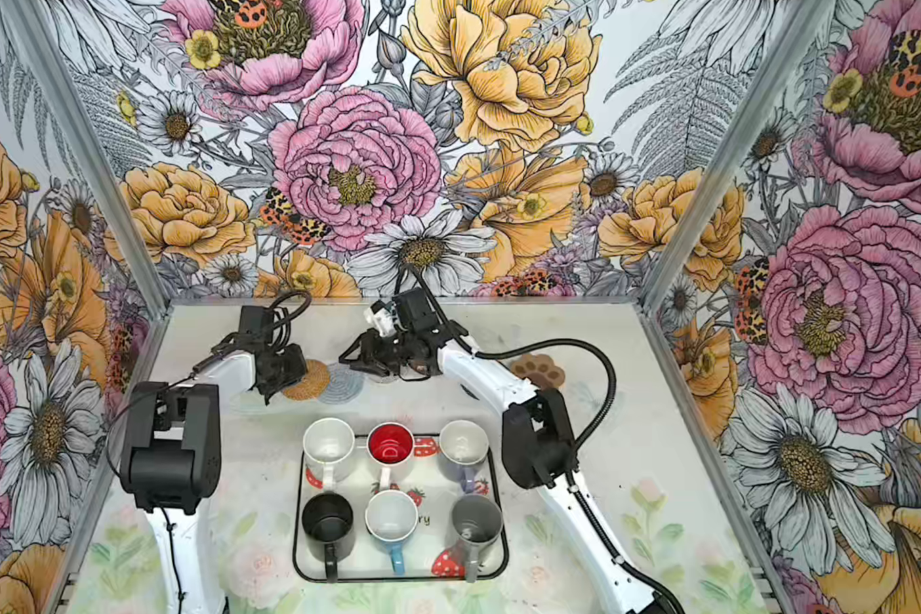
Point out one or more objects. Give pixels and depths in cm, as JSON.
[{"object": "strawberry print serving tray", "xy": [422, 525], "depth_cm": 89.2}, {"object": "red inside white mug", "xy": [390, 445], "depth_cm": 96.5}, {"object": "grey mug", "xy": [476, 522], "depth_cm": 86.0}, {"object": "black mug", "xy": [327, 522], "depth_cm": 87.5}, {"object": "blue handled white mug", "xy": [391, 516], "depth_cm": 85.9}, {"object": "lavender mug", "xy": [467, 442], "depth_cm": 93.4}]
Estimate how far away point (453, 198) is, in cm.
107.8
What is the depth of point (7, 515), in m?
0.770
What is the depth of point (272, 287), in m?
1.271
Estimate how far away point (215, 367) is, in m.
0.676
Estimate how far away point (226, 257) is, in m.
1.203
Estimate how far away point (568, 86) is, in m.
0.913
